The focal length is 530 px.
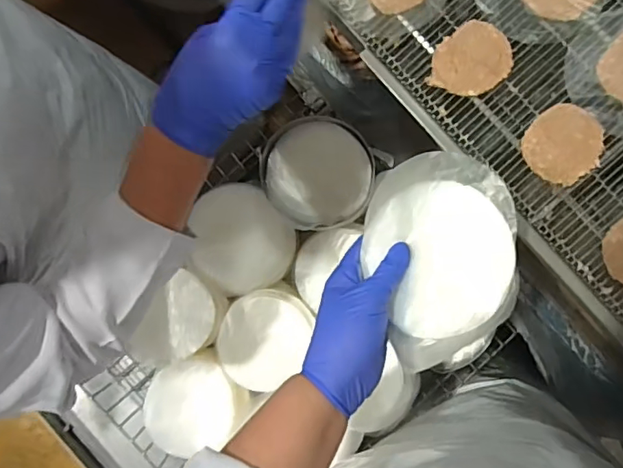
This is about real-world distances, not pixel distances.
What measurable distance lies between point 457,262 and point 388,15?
24.6cm

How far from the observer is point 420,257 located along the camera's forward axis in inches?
16.96

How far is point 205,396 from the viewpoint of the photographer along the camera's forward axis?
2.461 feet

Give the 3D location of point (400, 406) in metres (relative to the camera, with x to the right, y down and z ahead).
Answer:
(0.121, 0.227, 0.711)

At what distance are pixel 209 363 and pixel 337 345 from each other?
1.248 ft

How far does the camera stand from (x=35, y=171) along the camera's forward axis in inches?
18.08

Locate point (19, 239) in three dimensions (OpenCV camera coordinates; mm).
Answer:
(-240, 3, 475)

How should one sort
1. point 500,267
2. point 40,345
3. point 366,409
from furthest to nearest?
point 366,409 > point 40,345 > point 500,267

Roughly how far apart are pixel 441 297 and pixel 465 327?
3.1 cm

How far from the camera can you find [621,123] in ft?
1.467

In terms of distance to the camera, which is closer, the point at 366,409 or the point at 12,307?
the point at 12,307

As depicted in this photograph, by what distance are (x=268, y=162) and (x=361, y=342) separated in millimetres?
351

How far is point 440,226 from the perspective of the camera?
42.8 centimetres

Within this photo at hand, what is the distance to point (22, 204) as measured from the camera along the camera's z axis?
0.448 meters

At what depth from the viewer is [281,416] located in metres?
0.390

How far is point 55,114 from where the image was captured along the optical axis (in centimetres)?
49.0

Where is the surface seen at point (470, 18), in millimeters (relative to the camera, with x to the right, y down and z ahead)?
(151, -204, 472)

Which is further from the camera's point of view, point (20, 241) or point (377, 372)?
point (20, 241)

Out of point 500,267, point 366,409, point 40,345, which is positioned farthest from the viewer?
point 366,409

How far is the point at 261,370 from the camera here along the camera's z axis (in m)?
0.736

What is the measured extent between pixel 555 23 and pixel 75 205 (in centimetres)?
49.2

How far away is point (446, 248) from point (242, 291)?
1.251 feet

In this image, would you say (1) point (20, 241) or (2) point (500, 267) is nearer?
(2) point (500, 267)
